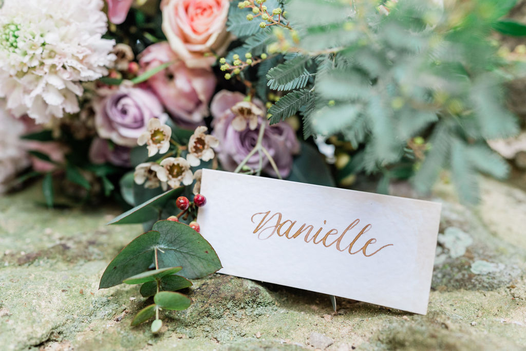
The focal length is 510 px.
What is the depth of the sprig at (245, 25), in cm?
30.7
